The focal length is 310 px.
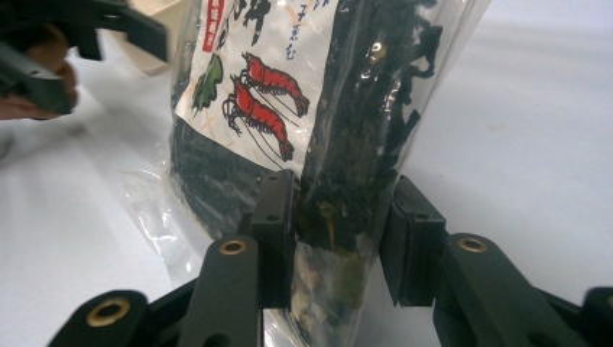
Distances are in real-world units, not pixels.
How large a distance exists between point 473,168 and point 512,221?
0.033m

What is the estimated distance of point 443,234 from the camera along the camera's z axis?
0.071 m

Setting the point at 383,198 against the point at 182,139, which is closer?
the point at 383,198

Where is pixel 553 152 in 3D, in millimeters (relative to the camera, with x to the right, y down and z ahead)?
(120, -11, 150)

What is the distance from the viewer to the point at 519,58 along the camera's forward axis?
20.3 cm

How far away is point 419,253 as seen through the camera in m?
0.072

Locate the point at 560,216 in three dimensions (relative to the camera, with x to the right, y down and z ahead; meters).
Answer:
(0.106, 0.017, 0.129)

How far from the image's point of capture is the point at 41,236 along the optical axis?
0.204m

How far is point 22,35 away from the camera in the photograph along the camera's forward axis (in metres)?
0.201

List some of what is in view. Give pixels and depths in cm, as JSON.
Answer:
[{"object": "bag", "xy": [247, 80], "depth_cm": 12.0}]

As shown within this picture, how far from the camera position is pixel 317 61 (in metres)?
0.094

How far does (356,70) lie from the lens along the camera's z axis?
0.076 metres

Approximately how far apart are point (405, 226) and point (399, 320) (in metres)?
0.065

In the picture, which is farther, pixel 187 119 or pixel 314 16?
pixel 187 119

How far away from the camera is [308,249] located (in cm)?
8.9

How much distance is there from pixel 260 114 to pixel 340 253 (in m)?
0.059

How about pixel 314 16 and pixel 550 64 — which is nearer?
pixel 314 16

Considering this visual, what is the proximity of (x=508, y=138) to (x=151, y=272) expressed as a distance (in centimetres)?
19.9
